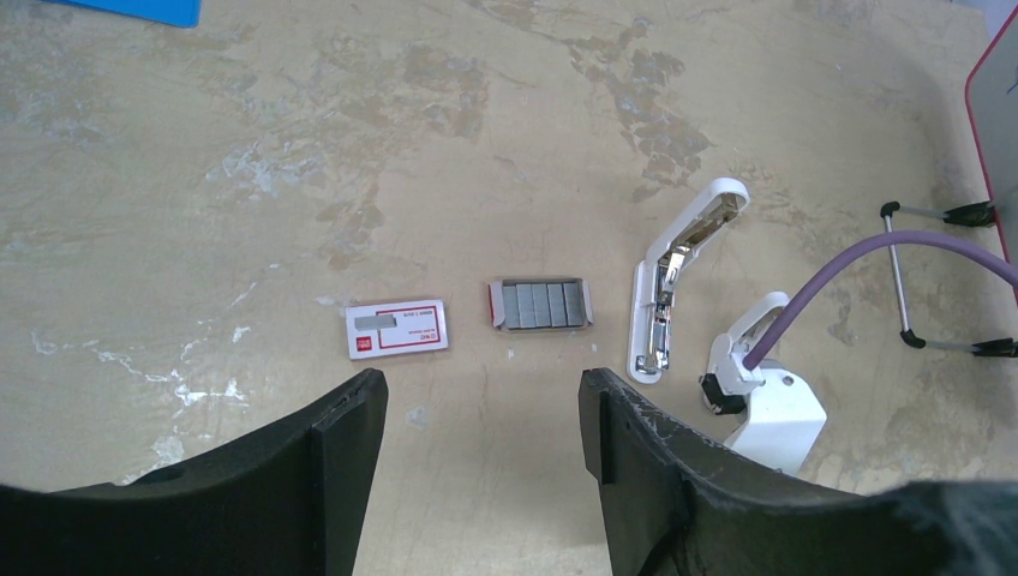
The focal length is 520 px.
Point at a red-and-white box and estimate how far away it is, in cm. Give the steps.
Position in the image: (401, 327)
Edges: (347, 333), (444, 322)
Size in pixels = √((444 − 347)² + (333 − 322)²) = 98 px
Physical size ≈ 6.8 cm
Depth = focal length × physical size / size in pixels = 520 × 6.8 / 98 = 36.1 cm
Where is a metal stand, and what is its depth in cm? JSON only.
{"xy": [974, 215], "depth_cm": 57.0}
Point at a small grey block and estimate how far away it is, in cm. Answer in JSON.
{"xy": [510, 303], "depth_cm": 40.2}
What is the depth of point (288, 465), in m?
0.082
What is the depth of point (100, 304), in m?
0.328
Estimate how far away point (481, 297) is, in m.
0.404
